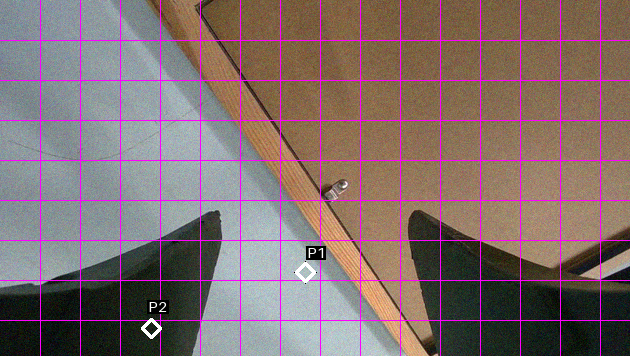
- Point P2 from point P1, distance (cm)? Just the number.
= 15.1
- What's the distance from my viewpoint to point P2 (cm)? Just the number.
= 8.7
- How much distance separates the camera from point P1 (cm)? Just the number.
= 23.1
